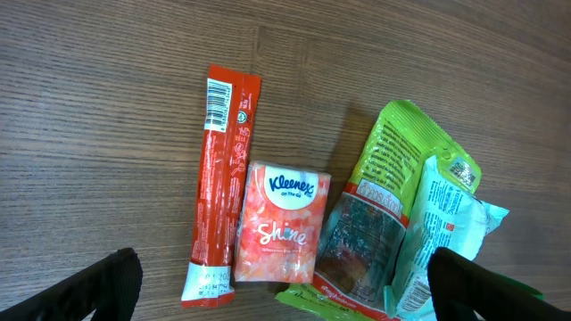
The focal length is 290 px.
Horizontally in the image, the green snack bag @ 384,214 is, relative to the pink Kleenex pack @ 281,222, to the right.
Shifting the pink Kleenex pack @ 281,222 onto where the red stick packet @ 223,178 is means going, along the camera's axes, 37 millimeters to the left, 27 millimeters up and 3 millimeters forward.
